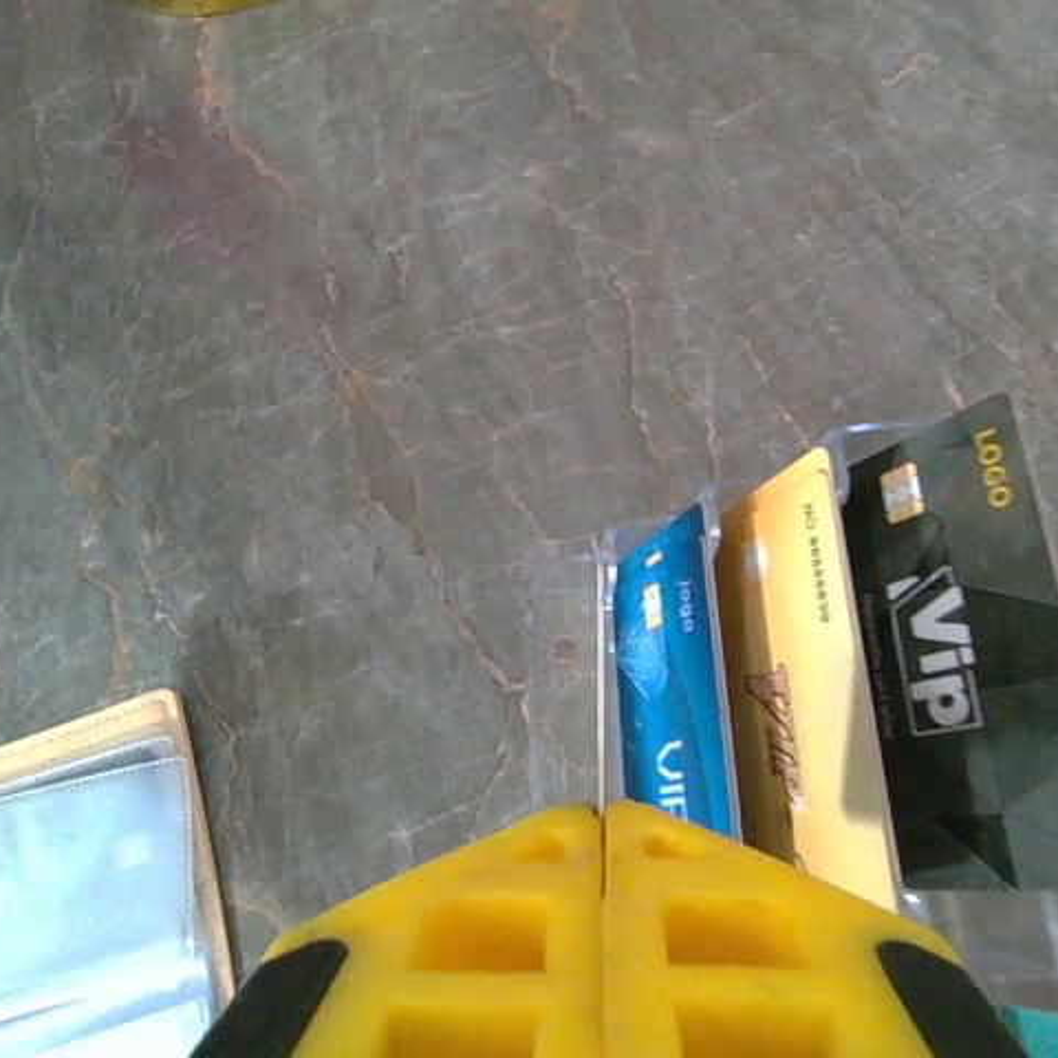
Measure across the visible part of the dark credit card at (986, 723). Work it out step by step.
Physical span ~ 8.4 cm
Edges: (928, 428), (1020, 889)
Span in pixels = sqrt((1020 - 928)**2 + (889 - 428)**2) = 470 px
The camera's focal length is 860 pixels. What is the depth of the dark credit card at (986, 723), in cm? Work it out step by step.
Depth = focal length * physical span / span in pixels = 860 * 8.4 / 470 = 15.4 cm
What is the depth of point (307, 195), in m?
0.329
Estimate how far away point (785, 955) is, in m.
0.069
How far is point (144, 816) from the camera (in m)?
0.246
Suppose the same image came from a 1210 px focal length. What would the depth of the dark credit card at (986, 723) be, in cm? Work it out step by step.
Depth = focal length * physical span / span in pixels = 1210 * 8.4 / 470 = 21.6 cm
